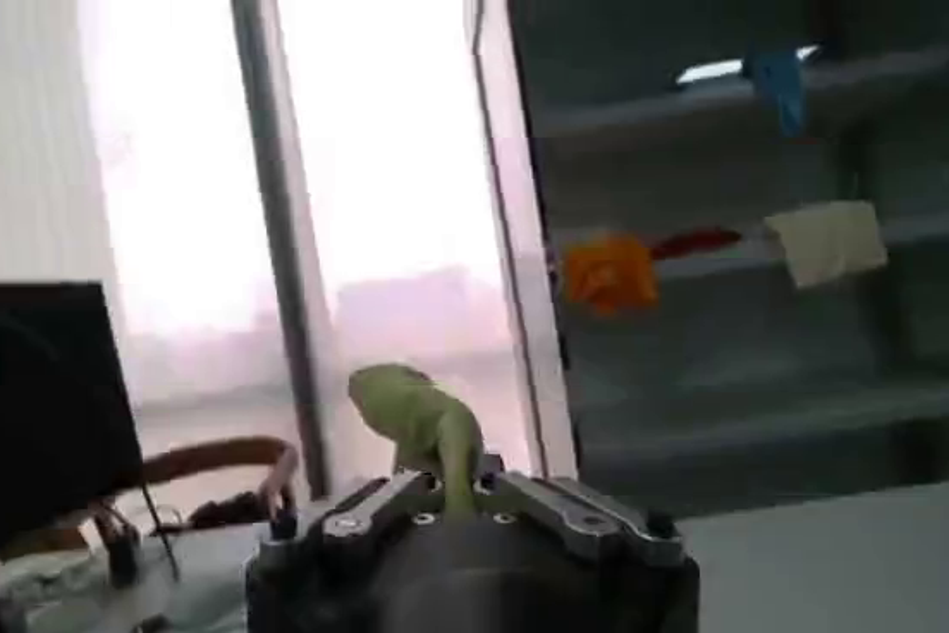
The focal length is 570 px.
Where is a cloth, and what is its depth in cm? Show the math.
Location: (827, 231)
Edge pixels: (787, 252), (879, 226)
Apparent span = √((879 − 787)² + (252 − 226)²) = 96 px
Actual span ≈ 19.3 cm
Distance = focal length × actual span ÷ apparent span = 570 × 19.3 ÷ 96 = 114.6 cm
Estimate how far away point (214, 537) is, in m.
0.828
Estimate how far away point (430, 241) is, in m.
1.756
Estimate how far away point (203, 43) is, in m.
1.814
